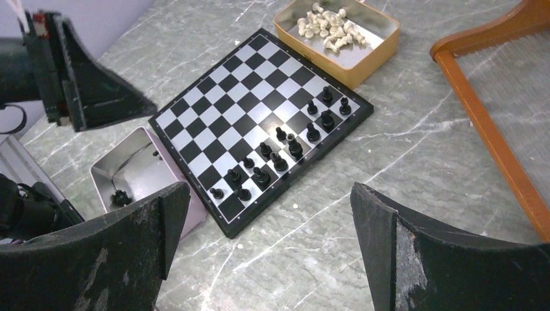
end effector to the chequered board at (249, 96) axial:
30.1 centimeters
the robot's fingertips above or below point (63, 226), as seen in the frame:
above
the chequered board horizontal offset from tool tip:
left by 4.8 centimeters
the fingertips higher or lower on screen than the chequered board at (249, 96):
lower
